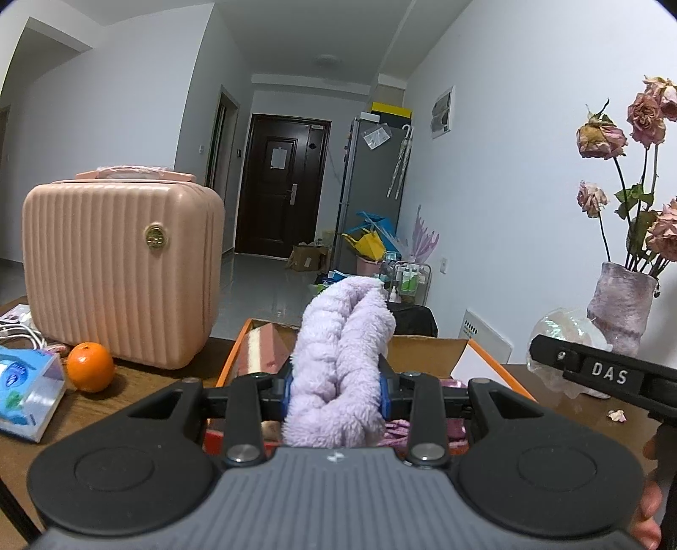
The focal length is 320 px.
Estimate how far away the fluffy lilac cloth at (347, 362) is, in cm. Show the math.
Physical size ≈ 3.5 cm
Edge pixels: (292, 357), (378, 366)
Size in the image = √((378 − 292)² + (366 − 357)²) = 86 px
Depth = focal length × physical size / size in the image = 320 × 3.5 / 86 = 13.0 cm
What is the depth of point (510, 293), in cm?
111.6
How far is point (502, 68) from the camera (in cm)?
114.1
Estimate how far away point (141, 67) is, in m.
1.914
